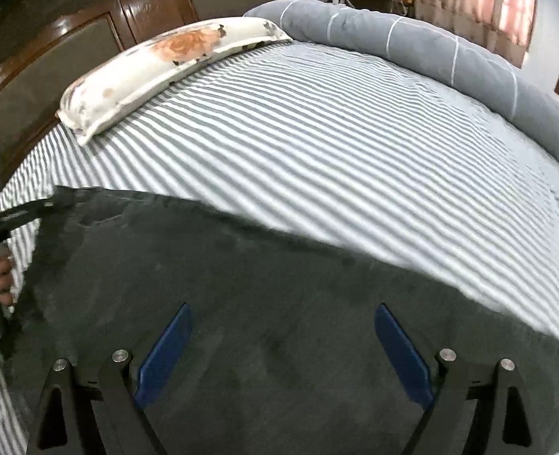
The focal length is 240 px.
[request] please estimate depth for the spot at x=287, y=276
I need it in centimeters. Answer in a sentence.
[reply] The spot at x=287, y=276 lies at roughly 19.2 centimeters from the camera.
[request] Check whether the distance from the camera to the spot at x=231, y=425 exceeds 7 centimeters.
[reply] Yes.
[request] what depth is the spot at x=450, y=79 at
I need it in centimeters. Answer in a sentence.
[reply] From where the picture was taken, the spot at x=450, y=79 is about 43.3 centimeters away.
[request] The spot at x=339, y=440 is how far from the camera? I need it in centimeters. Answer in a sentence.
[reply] The picture puts the spot at x=339, y=440 at a depth of 11.9 centimeters.
